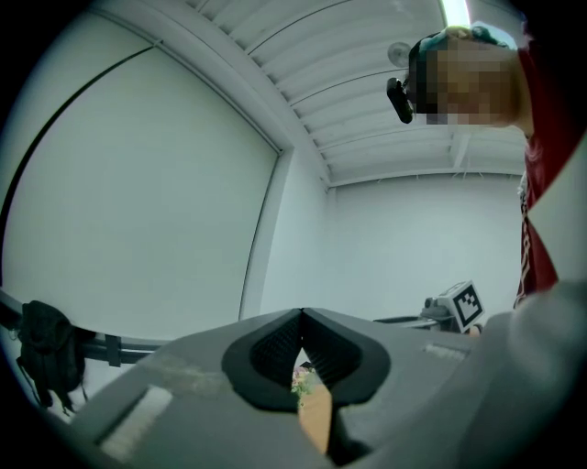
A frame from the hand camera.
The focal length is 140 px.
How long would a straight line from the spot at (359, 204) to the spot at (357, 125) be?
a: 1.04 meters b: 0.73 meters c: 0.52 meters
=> a
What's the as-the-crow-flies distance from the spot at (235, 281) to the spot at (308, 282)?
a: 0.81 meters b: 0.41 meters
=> a
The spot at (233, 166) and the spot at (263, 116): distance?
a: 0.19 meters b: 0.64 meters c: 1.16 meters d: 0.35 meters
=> b
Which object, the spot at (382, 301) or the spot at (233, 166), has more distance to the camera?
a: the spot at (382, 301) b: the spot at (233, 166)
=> a
